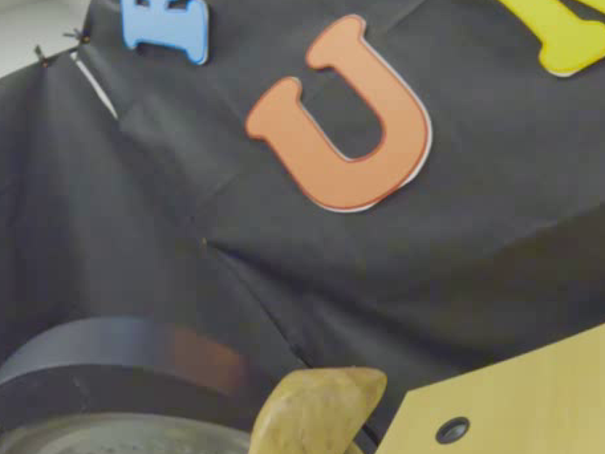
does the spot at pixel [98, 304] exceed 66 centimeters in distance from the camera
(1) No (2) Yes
2

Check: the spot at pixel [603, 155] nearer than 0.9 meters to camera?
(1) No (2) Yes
2

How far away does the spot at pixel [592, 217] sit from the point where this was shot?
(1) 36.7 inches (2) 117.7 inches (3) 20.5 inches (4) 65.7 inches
3

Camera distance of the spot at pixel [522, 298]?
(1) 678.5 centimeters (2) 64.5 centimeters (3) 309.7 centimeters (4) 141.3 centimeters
2

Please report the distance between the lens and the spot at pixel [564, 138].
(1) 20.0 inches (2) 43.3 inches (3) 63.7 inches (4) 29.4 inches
1

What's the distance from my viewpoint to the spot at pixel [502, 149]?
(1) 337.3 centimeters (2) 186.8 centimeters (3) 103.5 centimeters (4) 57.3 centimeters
4

